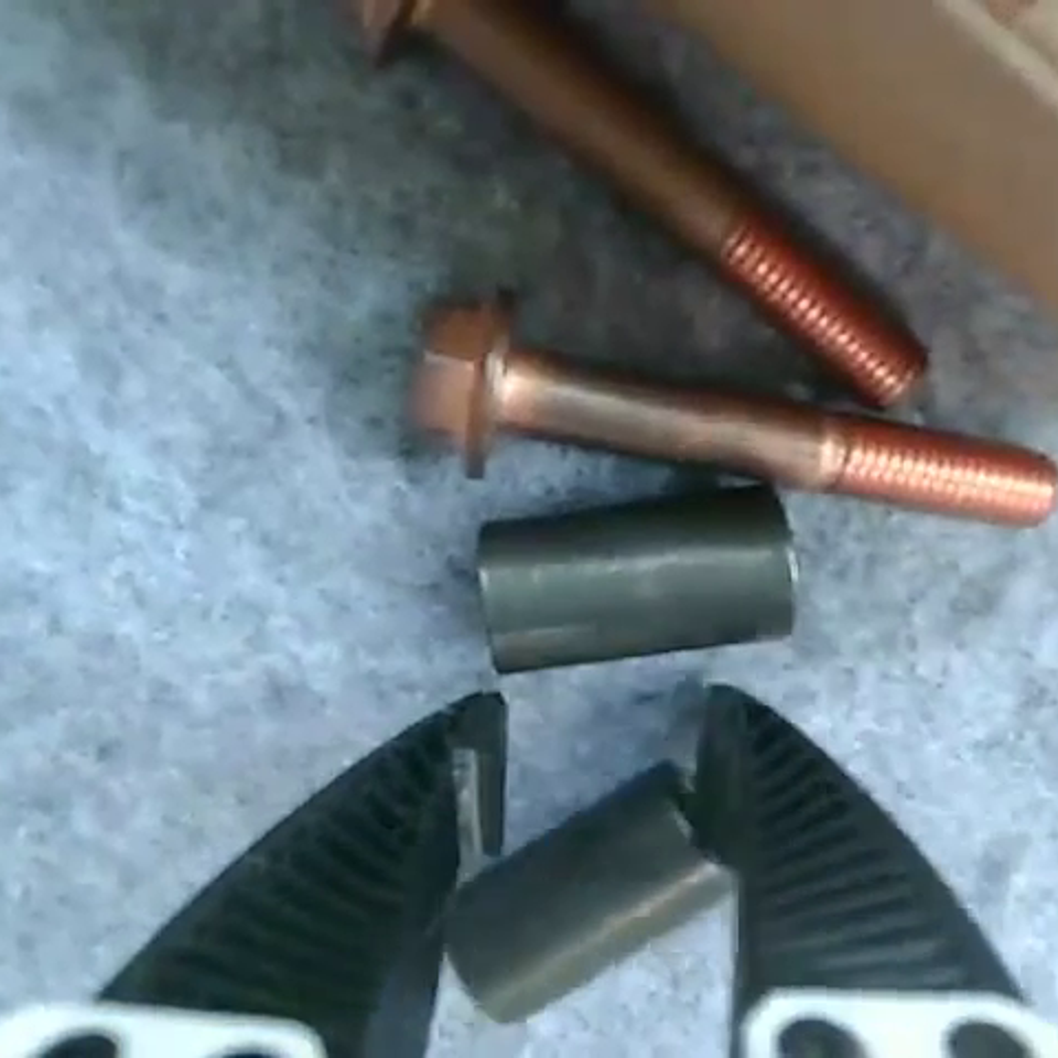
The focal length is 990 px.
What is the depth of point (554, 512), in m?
0.12
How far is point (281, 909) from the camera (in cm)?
8.7
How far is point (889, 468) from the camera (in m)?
0.11
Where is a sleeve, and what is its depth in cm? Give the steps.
Pixel: (571, 893)
Edges: (544, 833), (620, 959)
Size in pixels = sqrt((620 - 544)**2 + (959 - 833)**2) = 147 px
Physical size ~ 1.8 cm
Depth = focal length * physical size / size in pixels = 990 * 1.8 / 147 = 12.1 cm
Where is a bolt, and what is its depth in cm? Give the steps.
Pixel: (726, 430)
Edges: (417, 367), (930, 513)
Size in pixels = sqrt((930 - 417)**2 + (513 - 367)**2) = 533 px
Physical size ~ 5.9 cm
Depth = focal length * physical size / size in pixels = 990 * 5.9 / 533 = 11.0 cm
